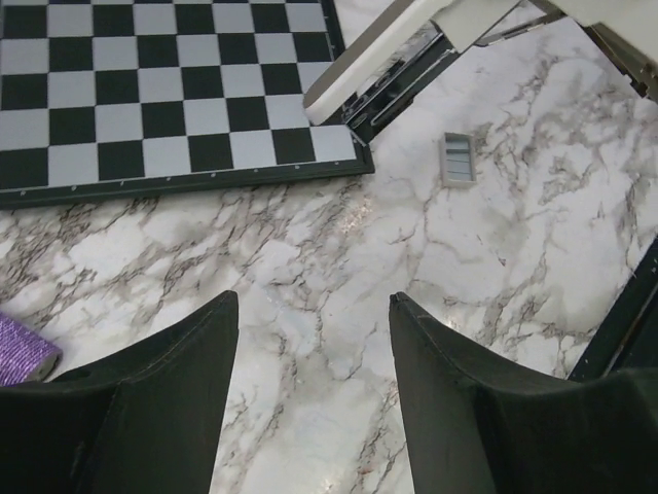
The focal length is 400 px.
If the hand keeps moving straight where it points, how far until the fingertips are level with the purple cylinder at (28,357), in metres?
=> 0.034 metres from the fingertips.
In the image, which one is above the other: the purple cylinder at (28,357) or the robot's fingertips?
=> In the image, the robot's fingertips are above the purple cylinder at (28,357).
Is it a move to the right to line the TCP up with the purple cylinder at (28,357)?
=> No.
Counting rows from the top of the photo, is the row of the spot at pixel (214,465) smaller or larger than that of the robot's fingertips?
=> The row number is larger for the spot at pixel (214,465).
